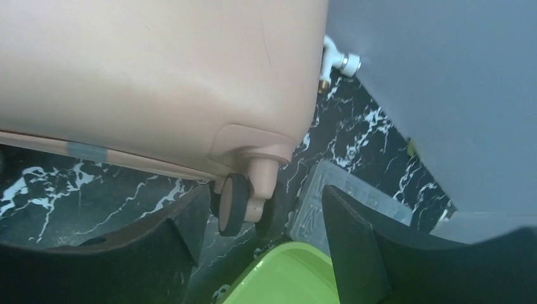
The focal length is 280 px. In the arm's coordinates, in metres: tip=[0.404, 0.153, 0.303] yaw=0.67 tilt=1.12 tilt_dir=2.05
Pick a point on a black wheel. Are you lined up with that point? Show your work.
Black wheel: at (273, 210)
Going straight down, the gripper lands at: (232, 197)
Error right in the image: about 0.038 m
Error up in the image: about -0.011 m
Image right, in the arm's axes = (cos(yaw), sin(yaw)) = (cos(0.67), sin(0.67)) = (0.784, 0.621)
Image up, in the arm's axes = (-sin(yaw), cos(yaw)) = (-0.621, 0.784)
Move = error right * image right + error up * image up = 0.038 * (0.784, 0.621) + (-0.011) * (-0.621, 0.784) = (0.037, 0.015) m
Goal = tip + move = (0.404, 0.153) + (0.037, 0.015) = (0.441, 0.168) m
Distance to move = sqrt(0.037^2 + 0.015^2) = 0.040 m
Lined up (within 0.02 m)? 0.040 >= 0.02, so no
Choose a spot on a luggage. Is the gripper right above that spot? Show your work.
Luggage: at (163, 87)
Going straight down, the gripper lands at: (232, 197)
Error right in the image: about -0.056 m
Error up in the image: about 0.068 m
Image right, in the arm's axes = (cos(yaw), sin(yaw)) = (cos(0.67), sin(0.67)) = (0.784, 0.621)
Image up, in the arm's axes = (-sin(yaw), cos(yaw)) = (-0.621, 0.784)
Move = error right * image right + error up * image up = -0.056 * (0.784, 0.621) + 0.068 * (-0.621, 0.784) = (-0.086, 0.019) m
Goal = tip + move = (0.404, 0.153) + (-0.086, 0.019) = (0.318, 0.172) m
Distance to move = sqrt((-0.086)^2 + 0.019^2) = 0.088 m
Lined up (within 0.02 m)? 0.088 >= 0.02, so no
